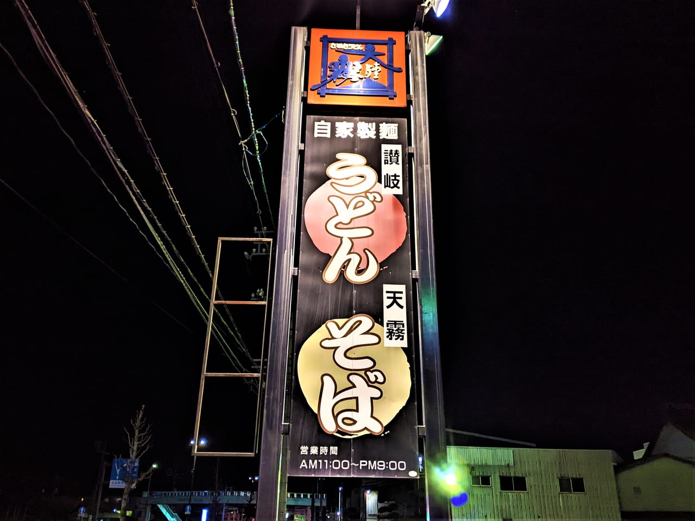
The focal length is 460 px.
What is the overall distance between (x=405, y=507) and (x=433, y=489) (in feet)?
70.5

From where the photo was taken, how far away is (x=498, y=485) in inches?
848

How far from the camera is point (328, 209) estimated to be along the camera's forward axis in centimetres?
732

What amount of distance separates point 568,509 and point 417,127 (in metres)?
21.3

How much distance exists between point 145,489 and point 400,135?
221 ft

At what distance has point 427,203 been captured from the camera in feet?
24.5

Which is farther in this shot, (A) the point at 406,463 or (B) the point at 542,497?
(B) the point at 542,497

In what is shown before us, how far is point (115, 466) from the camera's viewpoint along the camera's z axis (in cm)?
3353

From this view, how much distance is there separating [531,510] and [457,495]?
3427 mm

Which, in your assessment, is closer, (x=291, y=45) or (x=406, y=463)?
(x=406, y=463)

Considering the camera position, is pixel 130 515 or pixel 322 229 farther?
pixel 130 515

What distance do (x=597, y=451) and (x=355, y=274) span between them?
71.0ft

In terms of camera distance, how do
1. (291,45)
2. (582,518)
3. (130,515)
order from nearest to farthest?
(291,45) < (582,518) < (130,515)

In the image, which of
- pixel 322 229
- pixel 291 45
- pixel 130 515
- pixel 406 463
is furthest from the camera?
pixel 130 515

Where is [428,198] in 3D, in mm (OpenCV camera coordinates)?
(1329, -1009, 7512)

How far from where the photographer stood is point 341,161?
768 centimetres

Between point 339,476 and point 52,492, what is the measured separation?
176 feet

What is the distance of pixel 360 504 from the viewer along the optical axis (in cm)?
3177

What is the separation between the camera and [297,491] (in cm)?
5956

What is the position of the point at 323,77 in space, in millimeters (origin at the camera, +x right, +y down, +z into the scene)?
(-438, -3321, 8312)

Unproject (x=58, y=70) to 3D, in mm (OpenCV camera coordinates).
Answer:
(-3856, -2543, 6129)

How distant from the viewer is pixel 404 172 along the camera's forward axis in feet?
25.0

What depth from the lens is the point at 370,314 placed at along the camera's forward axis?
6.71 meters
